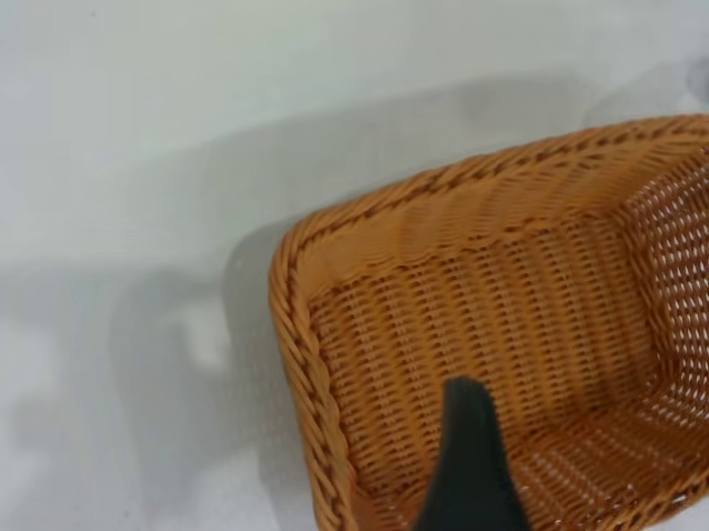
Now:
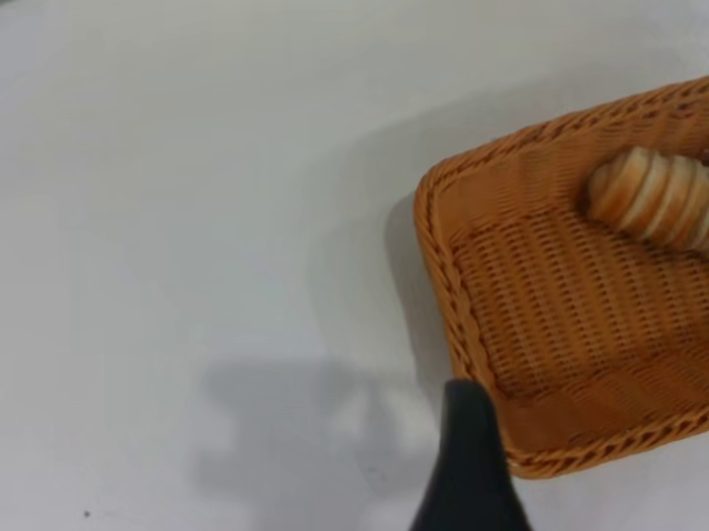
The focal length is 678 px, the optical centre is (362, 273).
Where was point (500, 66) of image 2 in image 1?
[375, 69]
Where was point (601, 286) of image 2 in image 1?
[481, 354]
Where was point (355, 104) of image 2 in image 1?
[183, 102]
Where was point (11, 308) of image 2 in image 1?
out of view
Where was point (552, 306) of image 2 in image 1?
[427, 380]
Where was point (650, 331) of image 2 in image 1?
[530, 407]
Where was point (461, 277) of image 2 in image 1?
[321, 345]
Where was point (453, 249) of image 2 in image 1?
[312, 310]
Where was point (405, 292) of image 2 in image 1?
[246, 362]
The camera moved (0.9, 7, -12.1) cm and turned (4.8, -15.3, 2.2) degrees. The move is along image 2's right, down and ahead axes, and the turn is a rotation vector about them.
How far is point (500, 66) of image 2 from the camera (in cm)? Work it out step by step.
Match in image 1: (375, 69)
Lens distortion: small
Corrected for the turn = (375, 69) rotated by (-4.8, 15.3, -2.2) degrees = (552, 119)
Parallax in y = 119 - 66 = 53 px
Pixels from centre = 119 - 273 = -154 px
Depth = (focal length × move down - pixels from centre × move ahead) / parallax = (678 × 7 - (-154) × (-12.1)) / 53 = (4746 - 1863.4) / 53 = 2882.6 / 53 = 54.4 cm
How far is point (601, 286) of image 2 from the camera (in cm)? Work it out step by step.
Match in image 1: (481, 354)
Lens distortion: small
Corrected for the turn = (481, 354) rotated by (-4.8, 15.3, -2.2) degrees = (690, 414)
Parallax in y = 414 - 286 = 128 px
Pixels from centre = 414 - 273 = 141 px
Depth = (focal length × move down - pixels from centre × move ahead) / parallax = (678 × 7 - 141 × (-12.1)) / 128 = (4746 - (-1706.1)) / 128 = 6452.1 / 128 = 50.4 cm
